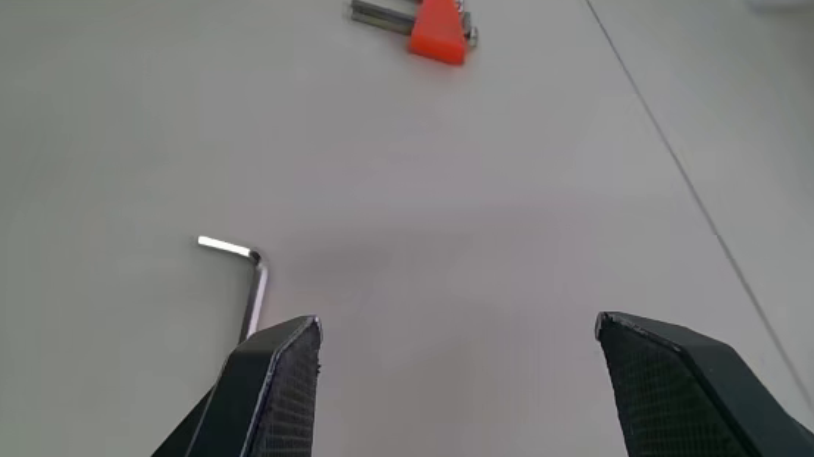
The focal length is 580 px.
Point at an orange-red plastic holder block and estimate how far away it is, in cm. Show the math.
Position in the image: (438, 40)
Endpoints: (416, 18), (463, 32)
Size in the image = sqrt((463 - 416)^2 + (32 - 18)^2) = 49 px
Actual size ≈ 2.7 cm
Depth = focal length * actual size / size in the image = 580 * 2.7 / 49 = 32.0 cm
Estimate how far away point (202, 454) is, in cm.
6.3
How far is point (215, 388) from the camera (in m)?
0.071
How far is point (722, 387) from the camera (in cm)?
6.8
